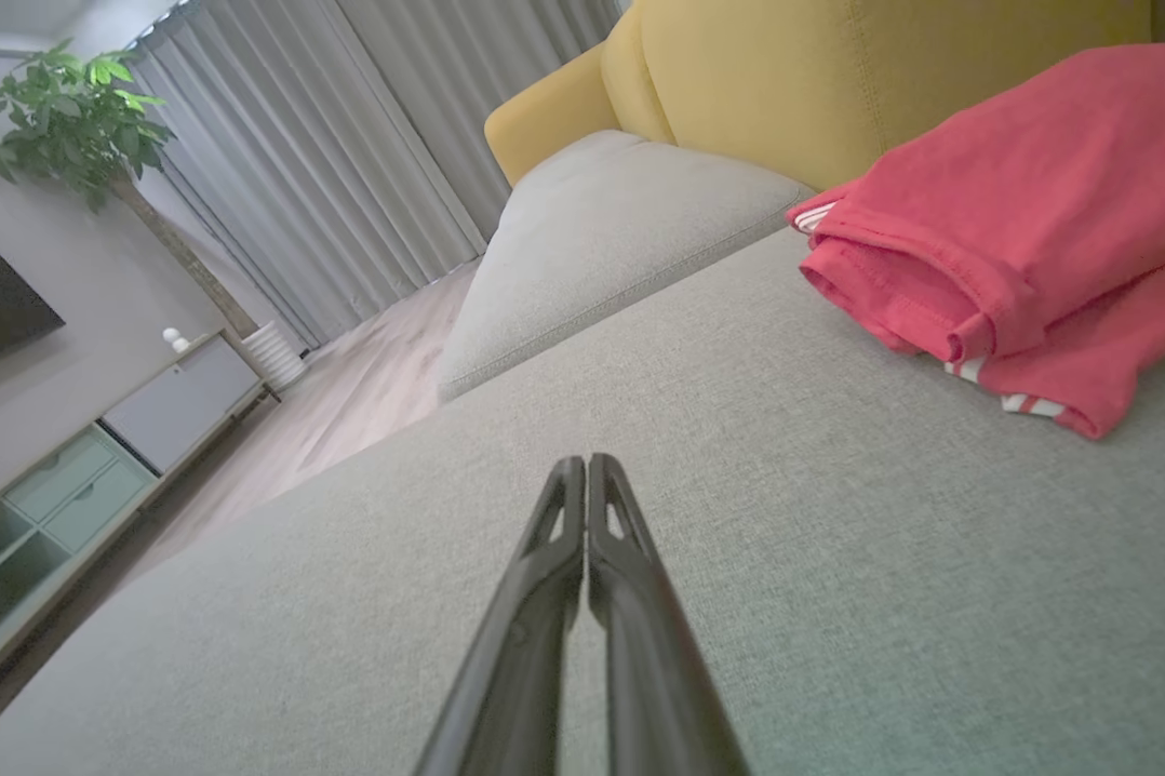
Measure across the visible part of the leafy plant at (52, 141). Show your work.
Actual span ≈ 74.1 cm
Edge pixels: (1, 177), (131, 87)
Span in the image = √((131 - 1)² + (177 - 87)²) = 158 px
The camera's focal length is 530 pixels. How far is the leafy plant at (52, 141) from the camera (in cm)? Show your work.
Depth = focal length × actual span / span in the image = 530 × 74.1 / 158 = 248.6 cm
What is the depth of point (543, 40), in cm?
300.6
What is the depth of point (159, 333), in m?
2.786
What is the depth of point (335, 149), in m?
3.240
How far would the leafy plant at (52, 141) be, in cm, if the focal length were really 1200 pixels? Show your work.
Depth = focal length × actual span / span in the image = 1200 × 74.1 / 158 = 562.8 cm
